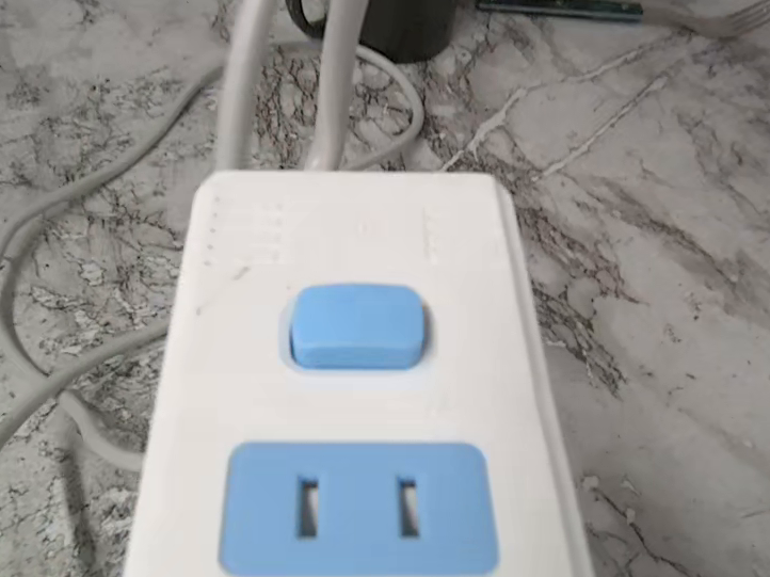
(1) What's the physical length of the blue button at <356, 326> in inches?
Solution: 0.8 inches
